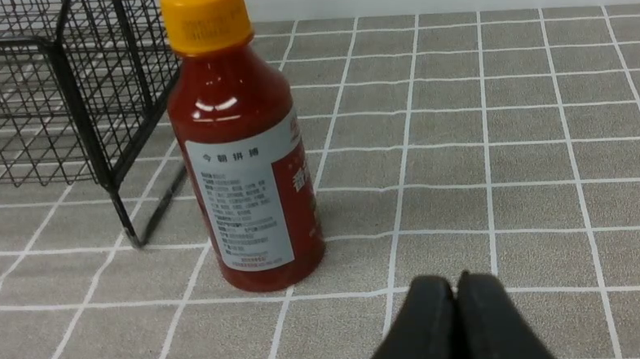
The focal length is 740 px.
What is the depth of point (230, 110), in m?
0.305
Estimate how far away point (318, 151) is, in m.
0.450
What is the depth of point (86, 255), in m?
0.386
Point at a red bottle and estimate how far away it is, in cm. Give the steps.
Location: (231, 111)
Opposite edges: (169, 119), (285, 80)
Apparent span = √((285 − 169)² + (119 − 80)²) = 122 px
Real span ≈ 5.1 cm
Distance = focal length × real span ÷ apparent span = 740 × 5.1 ÷ 122 = 30.9 cm
